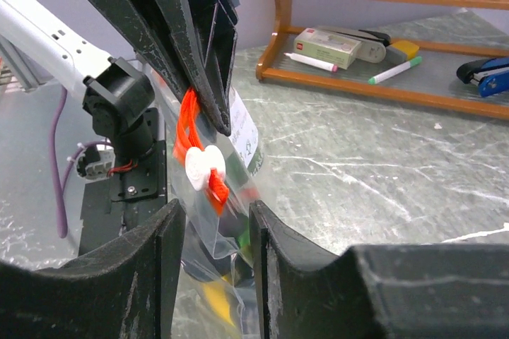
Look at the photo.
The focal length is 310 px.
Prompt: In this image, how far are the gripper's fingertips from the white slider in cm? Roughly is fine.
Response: 4 cm

